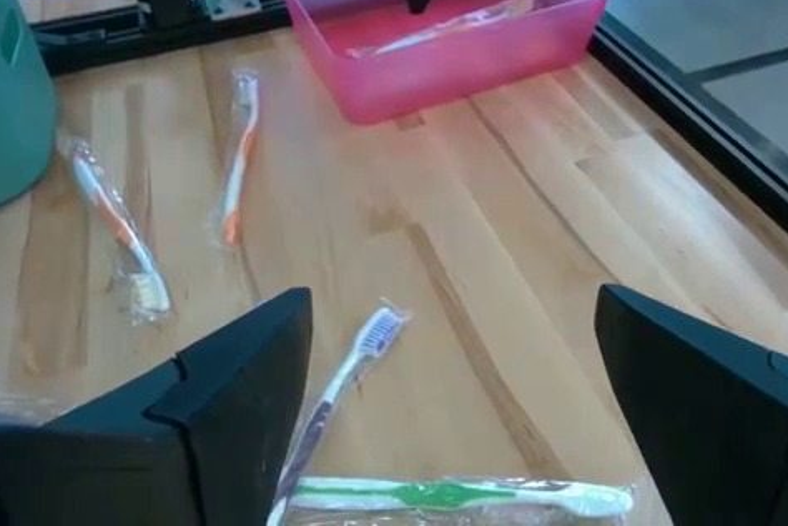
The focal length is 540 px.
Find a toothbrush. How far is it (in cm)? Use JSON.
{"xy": [582, 500], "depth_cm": 25.7}
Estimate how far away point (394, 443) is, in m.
0.278
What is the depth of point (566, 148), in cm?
42.4
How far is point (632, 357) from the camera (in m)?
0.093
